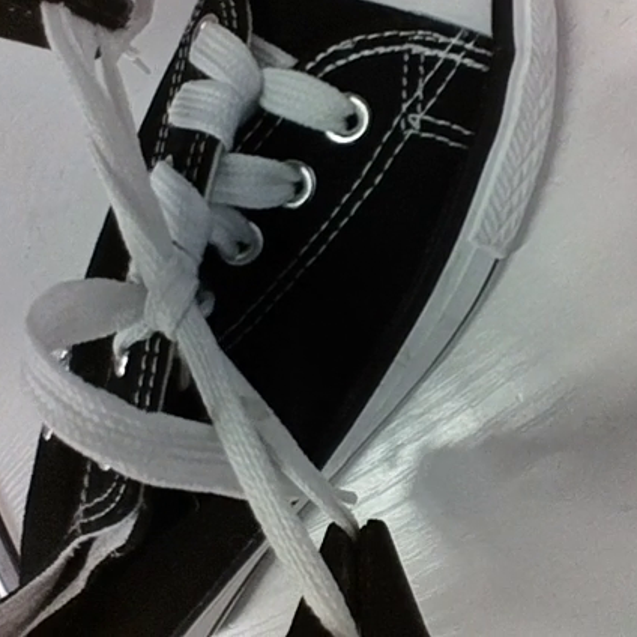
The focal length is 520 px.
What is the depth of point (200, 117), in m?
0.092
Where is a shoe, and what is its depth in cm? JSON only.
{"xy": [346, 126], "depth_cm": 10.1}
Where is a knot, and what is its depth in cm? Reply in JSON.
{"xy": [172, 290], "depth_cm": 7.6}
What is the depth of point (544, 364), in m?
0.104
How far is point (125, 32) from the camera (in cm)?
9.0
